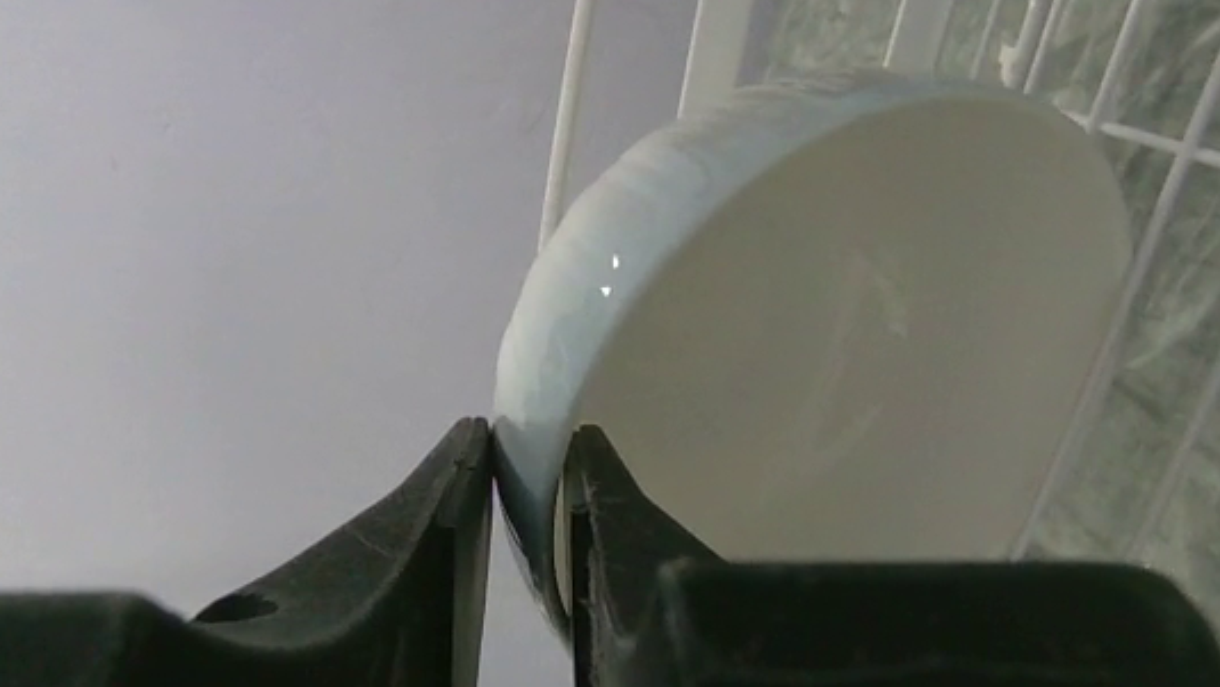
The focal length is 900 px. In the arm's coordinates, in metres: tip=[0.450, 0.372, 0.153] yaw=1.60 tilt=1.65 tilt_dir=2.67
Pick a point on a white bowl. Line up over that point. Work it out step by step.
White bowl: at (826, 306)
Going straight down, the gripper lands at: (649, 449)
Gap right in the picture ~ 0.024 m
Gap up in the picture ~ 0.014 m
Picture right, in the arm's axes = (cos(yaw), sin(yaw)) = (cos(1.60), sin(1.60)) = (-0.029, 1.000)
Picture up, in the arm's axes = (-sin(yaw), cos(yaw)) = (-1.000, -0.029)
Move = gap right * picture right + gap up * picture up = 0.024 * (-0.029, 1.000) + 0.014 * (-1.000, -0.029) = (-0.015, 0.024) m
Goal = tip + move = (0.450, 0.372) + (-0.015, 0.024) = (0.435, 0.396) m
Length of the move = sqrt((-0.015)**2 + 0.024**2) = 0.028 m
Lined up already (within 0.02 m)? 0.028 >= 0.02, so no
